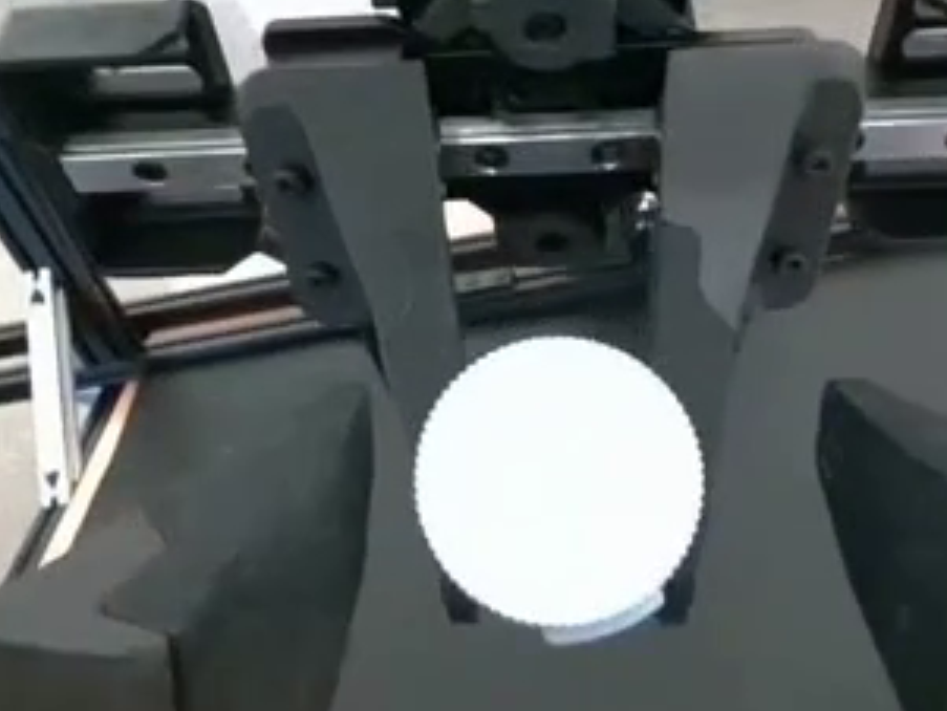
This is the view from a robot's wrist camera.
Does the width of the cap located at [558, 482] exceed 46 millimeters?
no
